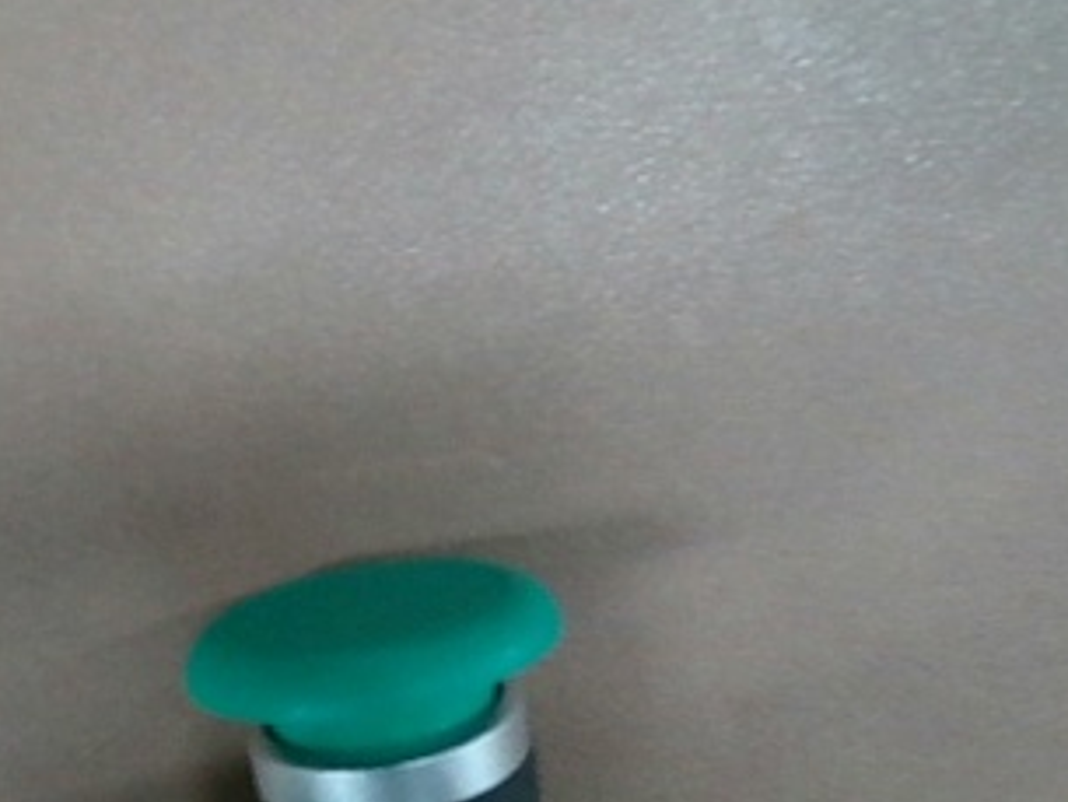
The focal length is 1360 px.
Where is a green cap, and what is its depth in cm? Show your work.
Position in the image: (369, 667)
Edge pixels: (193, 699), (561, 625)
Size in the image = sqrt((561 - 193)^2 + (699 - 625)^2) = 375 px
Physical size: about 3.7 cm
Depth = focal length * physical size / size in the image = 1360 * 3.7 / 375 = 13.4 cm
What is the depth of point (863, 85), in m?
0.15
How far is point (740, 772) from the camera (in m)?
0.16
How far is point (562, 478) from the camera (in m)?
0.15
